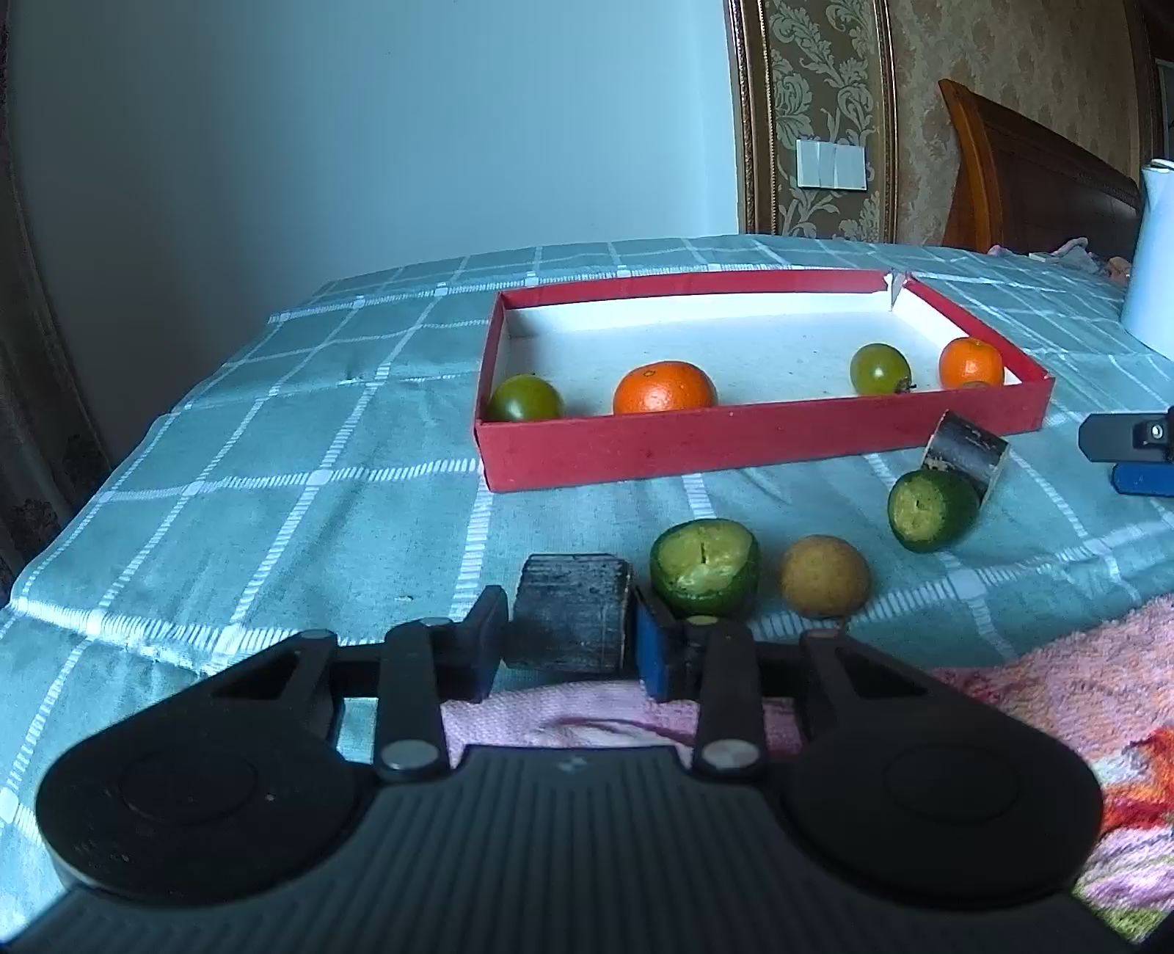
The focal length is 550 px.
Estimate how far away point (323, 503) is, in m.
0.236
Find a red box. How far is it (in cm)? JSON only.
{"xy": [776, 339], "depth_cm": 34.1}
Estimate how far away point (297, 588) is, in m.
0.191
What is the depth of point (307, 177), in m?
0.683
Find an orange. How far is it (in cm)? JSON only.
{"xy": [666, 385], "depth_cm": 21.7}
